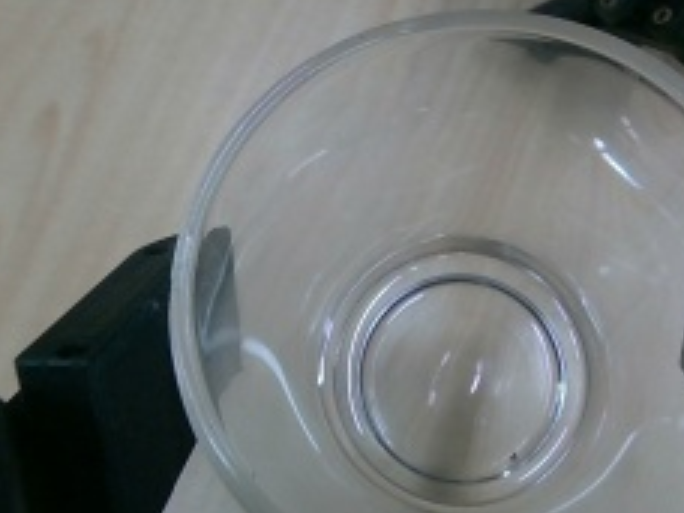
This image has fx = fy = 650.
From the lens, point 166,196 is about 24.4cm away.
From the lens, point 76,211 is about 24.8cm away.
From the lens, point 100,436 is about 7.1cm away.
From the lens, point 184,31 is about 26.6cm away.
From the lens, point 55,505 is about 7.4cm away.
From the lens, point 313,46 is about 25.5cm away.
